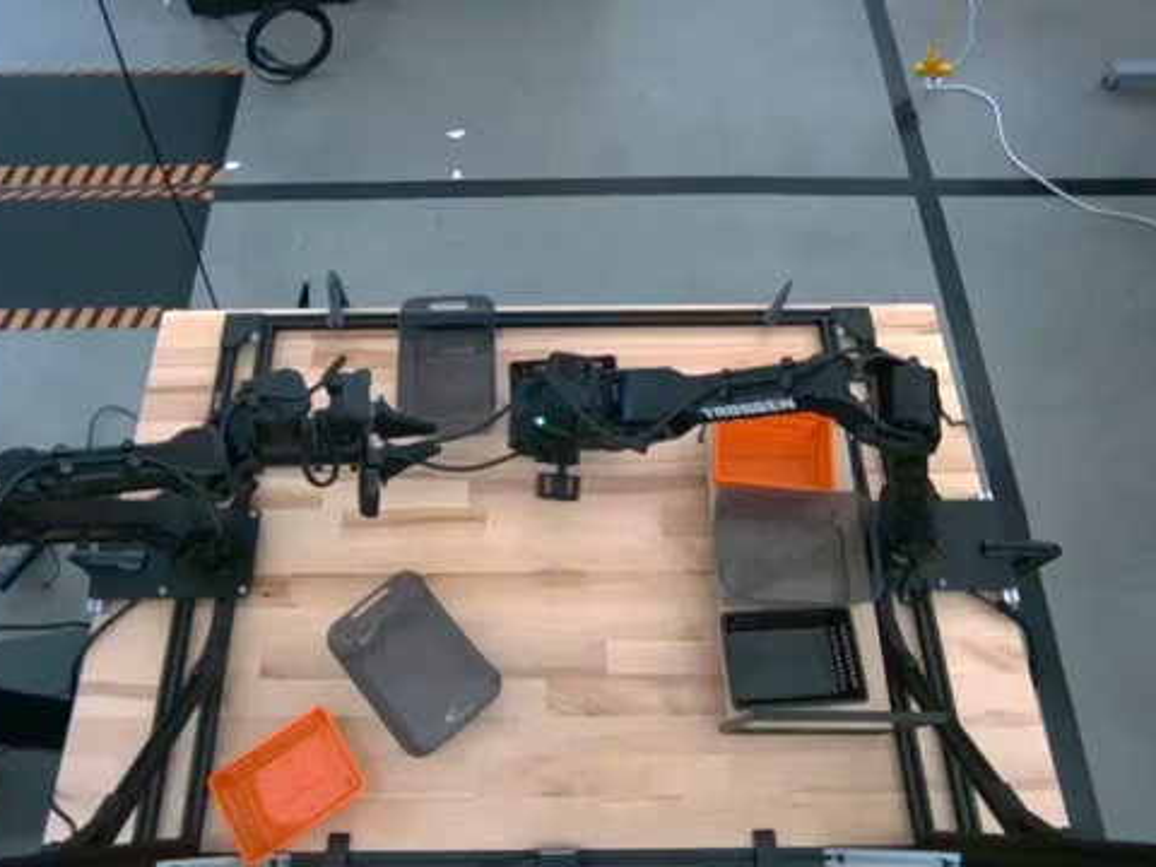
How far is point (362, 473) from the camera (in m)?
0.846
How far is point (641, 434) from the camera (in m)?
0.785
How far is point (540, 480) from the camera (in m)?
0.930
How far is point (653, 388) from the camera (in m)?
0.783
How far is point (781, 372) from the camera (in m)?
0.725
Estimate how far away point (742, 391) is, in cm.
73.7
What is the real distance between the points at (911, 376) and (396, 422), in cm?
56.2
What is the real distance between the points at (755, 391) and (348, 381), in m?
0.436
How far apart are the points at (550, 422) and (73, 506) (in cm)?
51.3
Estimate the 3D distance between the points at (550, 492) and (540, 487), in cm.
1.3
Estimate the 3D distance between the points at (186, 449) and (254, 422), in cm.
8.1
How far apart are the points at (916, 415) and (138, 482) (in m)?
0.761
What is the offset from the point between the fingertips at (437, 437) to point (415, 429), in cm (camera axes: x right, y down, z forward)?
-2.7, -0.9, 0.6
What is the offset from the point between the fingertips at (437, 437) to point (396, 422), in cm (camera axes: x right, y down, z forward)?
-4.8, -1.7, -0.7
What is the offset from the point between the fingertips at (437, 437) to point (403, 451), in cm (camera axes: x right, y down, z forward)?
-3.4, 1.7, -3.9
